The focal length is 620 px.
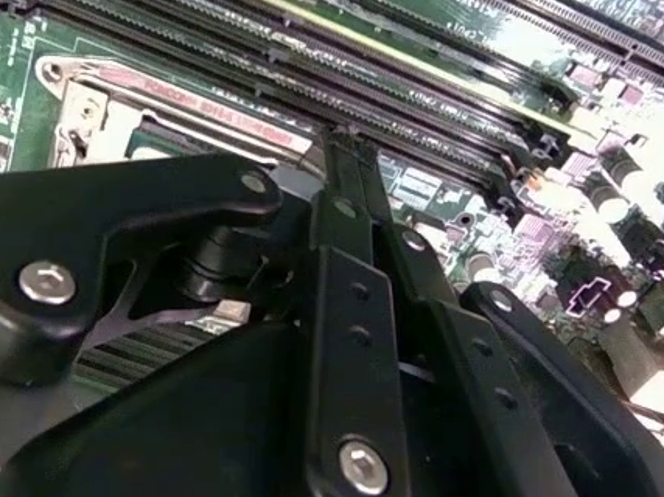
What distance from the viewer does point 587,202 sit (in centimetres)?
18.6

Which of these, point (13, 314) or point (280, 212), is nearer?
point (13, 314)

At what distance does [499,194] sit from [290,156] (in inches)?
2.30

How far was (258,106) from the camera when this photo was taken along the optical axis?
165 millimetres

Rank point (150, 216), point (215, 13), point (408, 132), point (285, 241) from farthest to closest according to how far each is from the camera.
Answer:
1. point (408, 132)
2. point (215, 13)
3. point (285, 241)
4. point (150, 216)

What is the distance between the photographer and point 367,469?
2.58 inches

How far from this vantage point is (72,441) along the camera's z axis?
60 mm

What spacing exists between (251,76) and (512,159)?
7.4 centimetres

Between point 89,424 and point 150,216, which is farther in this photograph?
point 150,216

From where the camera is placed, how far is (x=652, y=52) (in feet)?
0.487

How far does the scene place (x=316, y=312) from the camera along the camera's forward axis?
84mm

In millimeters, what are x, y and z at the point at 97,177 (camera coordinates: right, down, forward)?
(-36, -11, 91)

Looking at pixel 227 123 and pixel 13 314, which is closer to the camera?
pixel 13 314

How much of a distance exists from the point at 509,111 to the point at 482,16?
1.02 inches

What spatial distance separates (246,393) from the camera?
7.5cm

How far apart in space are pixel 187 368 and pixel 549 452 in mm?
47

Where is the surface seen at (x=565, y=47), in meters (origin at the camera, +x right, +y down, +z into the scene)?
(0.059, -0.052, 0.157)

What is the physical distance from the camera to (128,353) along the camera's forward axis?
215 mm

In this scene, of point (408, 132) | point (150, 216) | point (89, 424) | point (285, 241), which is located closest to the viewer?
point (89, 424)

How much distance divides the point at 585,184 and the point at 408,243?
8.3 centimetres

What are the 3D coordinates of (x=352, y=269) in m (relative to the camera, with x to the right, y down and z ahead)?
(0.003, 0.003, 0.097)

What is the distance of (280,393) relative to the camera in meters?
0.078

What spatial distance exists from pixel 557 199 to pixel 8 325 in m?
0.138
